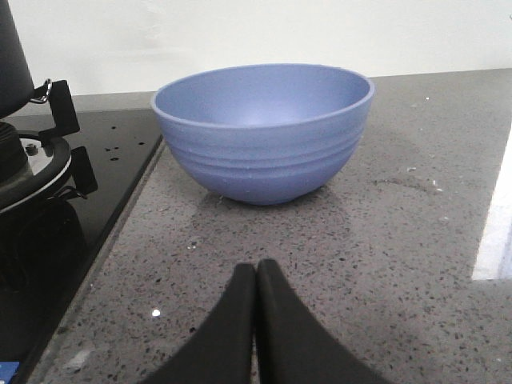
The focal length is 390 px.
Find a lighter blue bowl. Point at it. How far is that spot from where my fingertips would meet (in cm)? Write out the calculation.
Where the fingertips would meet: at (261, 289), depth ~ 11.7 cm
Lighter blue bowl: at (260, 134), depth ~ 20.7 cm
Ahead = object depth - fingertip depth = 20.7 - 11.7 = 9.0 cm
Right of the fingertips ~ 0.0 cm
Down from the fingertips ~ -5.8 cm
Distance = sqrt(ahead**2 + right**2 + down**2) = sqrt(9.0**2 + 0.0**2 + (-5.8)**2) = 10.7 cm
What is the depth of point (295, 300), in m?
0.09
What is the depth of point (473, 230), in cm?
23.9
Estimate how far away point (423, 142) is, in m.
0.36
